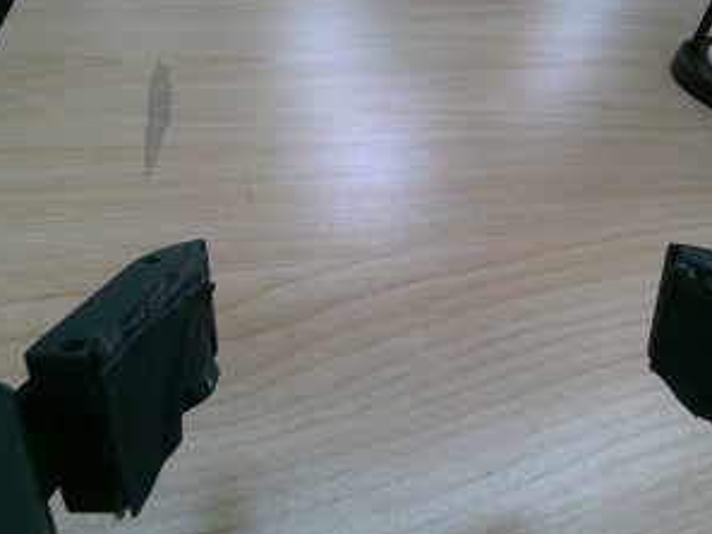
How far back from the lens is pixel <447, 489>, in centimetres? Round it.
12 cm

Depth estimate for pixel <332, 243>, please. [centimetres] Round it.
17 cm

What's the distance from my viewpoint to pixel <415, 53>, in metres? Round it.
0.29 m

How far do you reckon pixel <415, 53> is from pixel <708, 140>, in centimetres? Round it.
16 cm

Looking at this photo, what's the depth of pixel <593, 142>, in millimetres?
237 mm

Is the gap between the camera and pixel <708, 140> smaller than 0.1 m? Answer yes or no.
No

